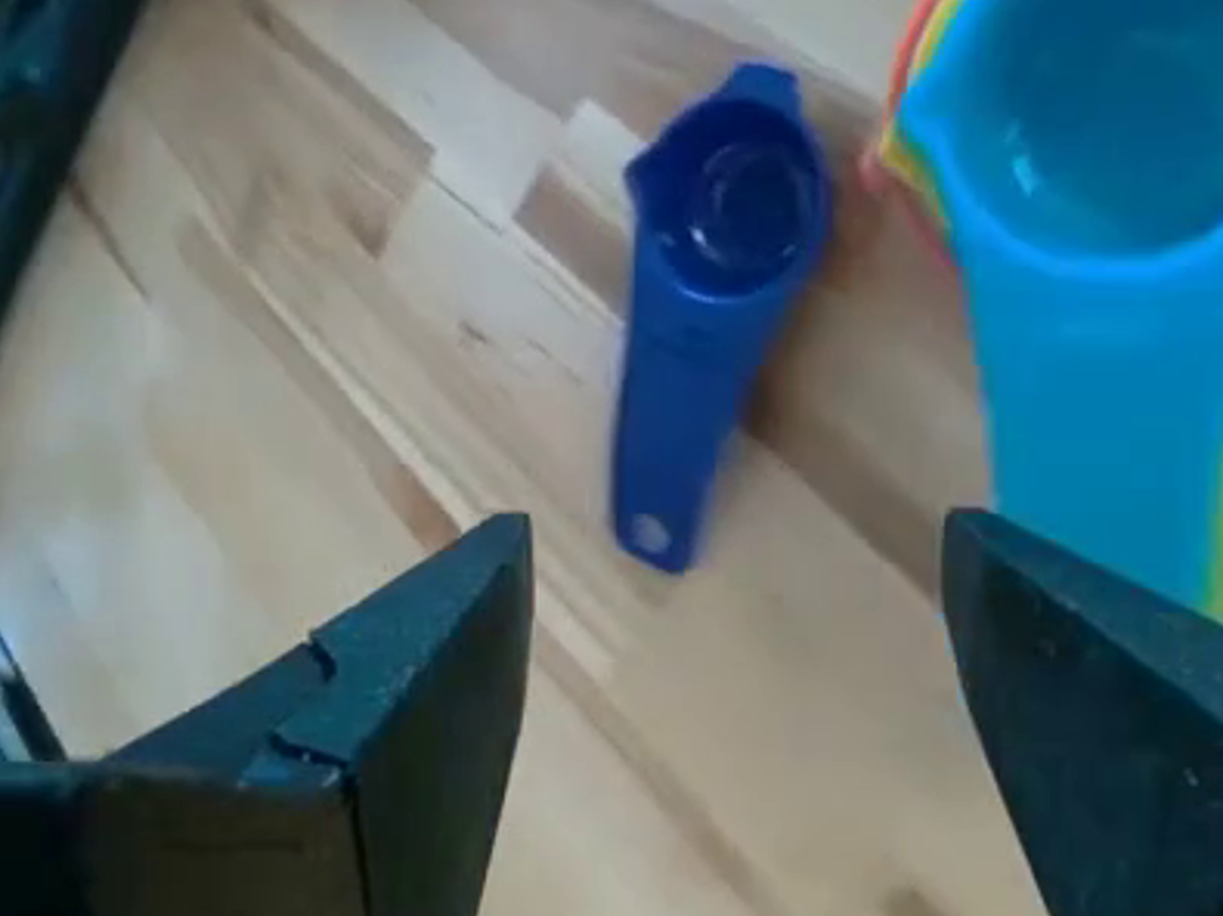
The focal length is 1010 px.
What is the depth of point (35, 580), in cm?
44.9
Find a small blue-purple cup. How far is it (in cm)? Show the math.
Location: (710, 286)
Opposite edges: (714, 489), (733, 72)
Size in the image = √((733 - 714)² + (489 - 72)²) = 417 px
Actual size ≈ 10.5 cm
Distance = focal length × actual size / size in the image = 1010 × 10.5 / 417 = 25.4 cm
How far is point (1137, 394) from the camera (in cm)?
16.1
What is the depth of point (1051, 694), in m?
0.083
